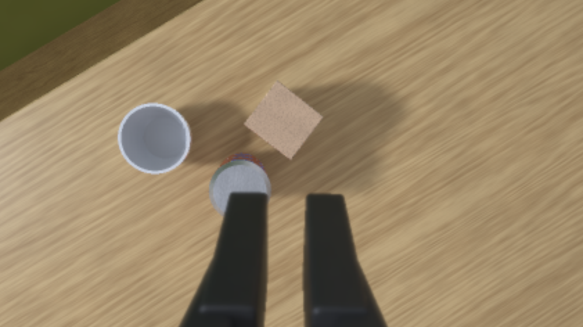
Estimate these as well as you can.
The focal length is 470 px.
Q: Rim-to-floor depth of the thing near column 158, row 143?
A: Around 2 inches
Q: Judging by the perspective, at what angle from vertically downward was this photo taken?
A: Around 7°
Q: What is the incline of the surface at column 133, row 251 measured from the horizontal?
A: Around 0°
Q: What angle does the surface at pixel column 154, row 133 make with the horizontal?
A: Around 0°
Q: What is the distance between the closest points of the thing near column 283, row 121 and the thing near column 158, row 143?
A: Around 2 inches
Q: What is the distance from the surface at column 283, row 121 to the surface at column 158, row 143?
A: Around 7 inches
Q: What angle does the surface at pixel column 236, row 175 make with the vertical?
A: Around 90°
